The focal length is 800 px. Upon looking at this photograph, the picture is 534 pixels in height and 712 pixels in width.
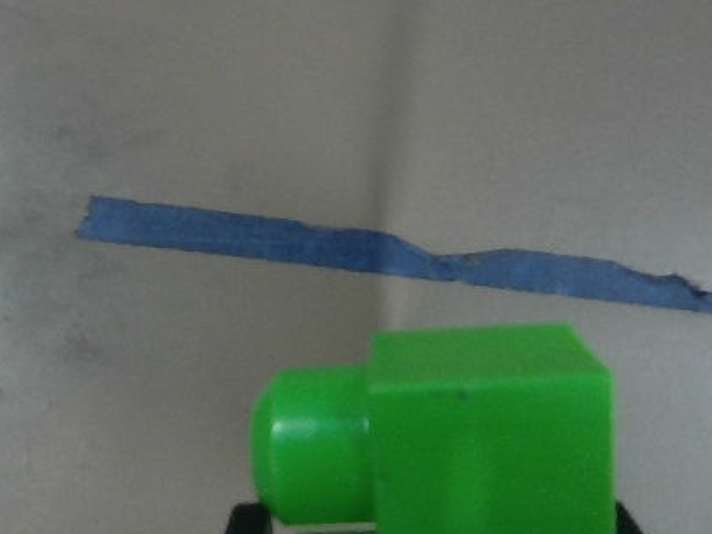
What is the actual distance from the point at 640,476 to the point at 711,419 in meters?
0.023

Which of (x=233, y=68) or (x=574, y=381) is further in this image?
(x=233, y=68)

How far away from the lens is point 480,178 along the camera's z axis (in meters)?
0.188

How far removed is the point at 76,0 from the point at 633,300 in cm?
14.6

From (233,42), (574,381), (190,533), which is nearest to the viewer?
(574,381)

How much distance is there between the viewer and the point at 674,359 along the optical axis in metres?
0.201

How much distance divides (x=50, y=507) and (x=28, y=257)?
61 millimetres

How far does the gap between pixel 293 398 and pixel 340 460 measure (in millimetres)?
14

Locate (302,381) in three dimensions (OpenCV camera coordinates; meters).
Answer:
(-0.010, 0.021, 0.147)

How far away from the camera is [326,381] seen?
146mm

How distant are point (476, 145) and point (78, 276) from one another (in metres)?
0.097

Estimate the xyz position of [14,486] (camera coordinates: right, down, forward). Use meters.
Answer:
(-0.081, 0.052, 0.192)

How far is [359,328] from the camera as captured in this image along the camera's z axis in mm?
192

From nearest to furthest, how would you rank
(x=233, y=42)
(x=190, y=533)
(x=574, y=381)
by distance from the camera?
1. (x=574, y=381)
2. (x=233, y=42)
3. (x=190, y=533)

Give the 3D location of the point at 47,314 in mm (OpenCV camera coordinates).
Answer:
(-71, 11, 185)

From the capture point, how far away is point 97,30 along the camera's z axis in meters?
0.174

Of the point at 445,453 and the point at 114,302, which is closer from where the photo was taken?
the point at 445,453

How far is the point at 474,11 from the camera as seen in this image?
18.0cm

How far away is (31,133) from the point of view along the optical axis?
6.98 inches

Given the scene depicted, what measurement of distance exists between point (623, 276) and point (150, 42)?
12.4 cm

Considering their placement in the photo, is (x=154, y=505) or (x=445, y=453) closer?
(x=445, y=453)

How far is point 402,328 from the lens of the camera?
0.193 meters

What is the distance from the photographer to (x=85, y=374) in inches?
7.43
